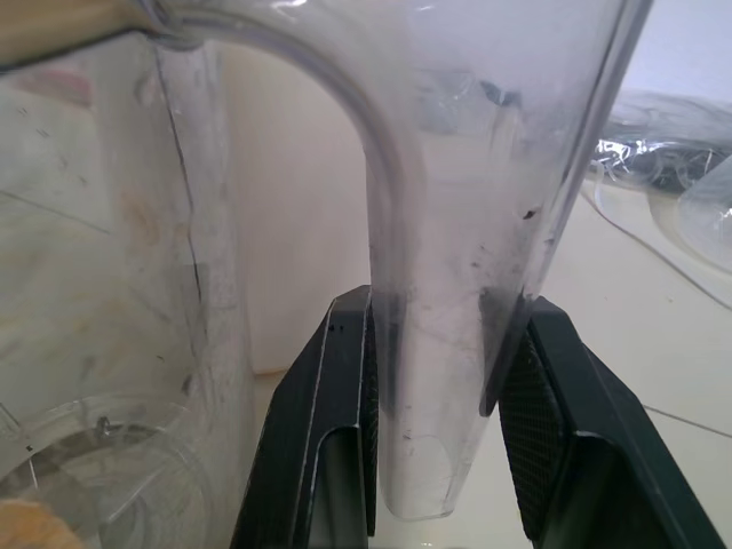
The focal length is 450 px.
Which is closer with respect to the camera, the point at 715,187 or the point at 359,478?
the point at 359,478

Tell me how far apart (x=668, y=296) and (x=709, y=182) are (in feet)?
0.468

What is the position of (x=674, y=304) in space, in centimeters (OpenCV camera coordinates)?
(20.8, 2.2, 30.0)

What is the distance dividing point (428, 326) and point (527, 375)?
0.055ft

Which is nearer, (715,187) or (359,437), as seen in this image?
(359,437)

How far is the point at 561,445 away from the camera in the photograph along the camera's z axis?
60 mm

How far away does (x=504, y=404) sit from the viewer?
0.078m

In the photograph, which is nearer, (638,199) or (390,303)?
(390,303)

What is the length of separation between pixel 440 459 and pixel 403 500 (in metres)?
0.020

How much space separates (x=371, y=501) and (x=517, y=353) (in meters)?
0.033

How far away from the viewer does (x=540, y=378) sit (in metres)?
0.065

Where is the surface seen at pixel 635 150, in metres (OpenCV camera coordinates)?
(0.250, -0.112, 0.413)

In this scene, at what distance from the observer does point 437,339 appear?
0.236ft

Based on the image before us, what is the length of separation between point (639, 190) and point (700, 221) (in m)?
0.054

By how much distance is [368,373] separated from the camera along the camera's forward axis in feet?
0.228

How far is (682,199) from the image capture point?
38.8cm

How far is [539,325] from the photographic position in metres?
0.072

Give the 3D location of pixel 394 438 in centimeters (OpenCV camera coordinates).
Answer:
(0.6, 3.4, 9.2)

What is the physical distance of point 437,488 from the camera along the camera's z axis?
105 millimetres

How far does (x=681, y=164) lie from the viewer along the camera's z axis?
0.368 metres
